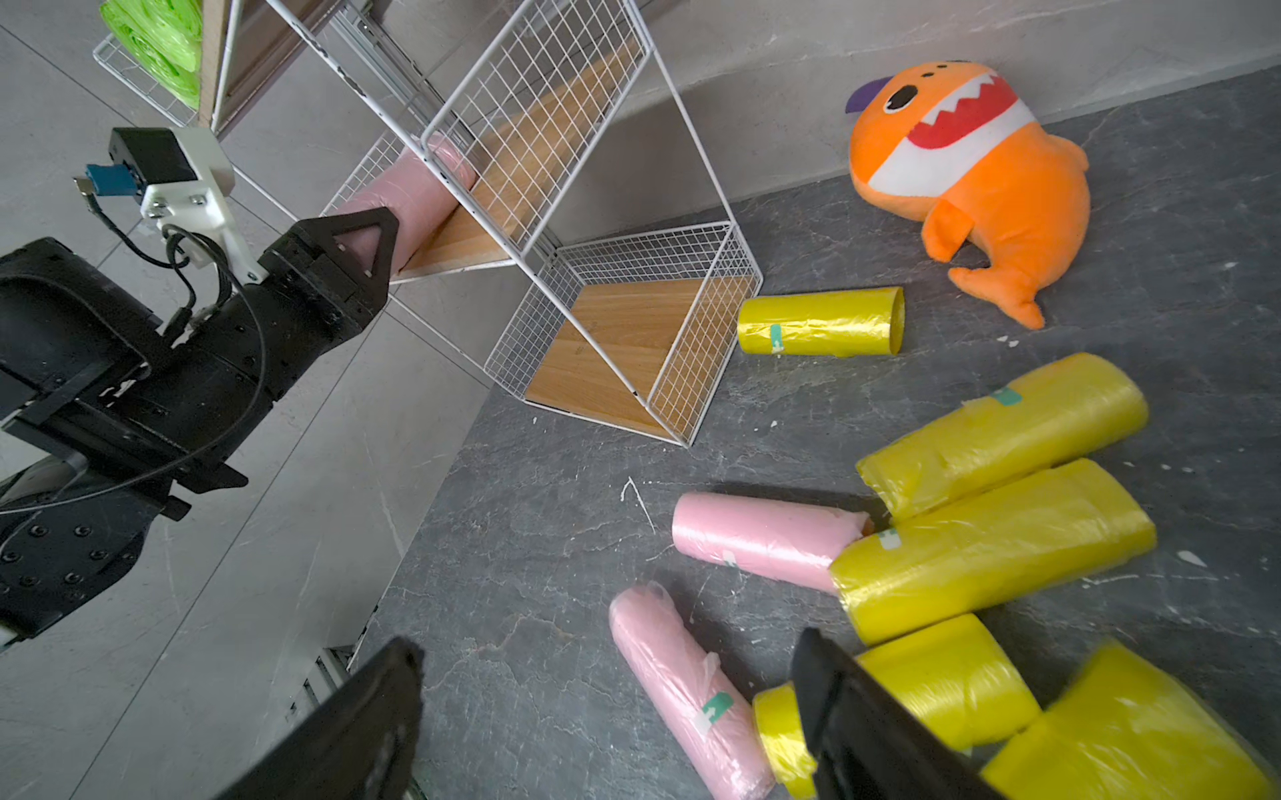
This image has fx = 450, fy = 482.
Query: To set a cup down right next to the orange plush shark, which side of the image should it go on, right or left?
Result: right
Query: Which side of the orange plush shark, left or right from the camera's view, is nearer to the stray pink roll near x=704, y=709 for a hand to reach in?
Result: left
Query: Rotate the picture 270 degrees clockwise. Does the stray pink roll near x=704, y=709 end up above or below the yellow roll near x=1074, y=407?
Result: below
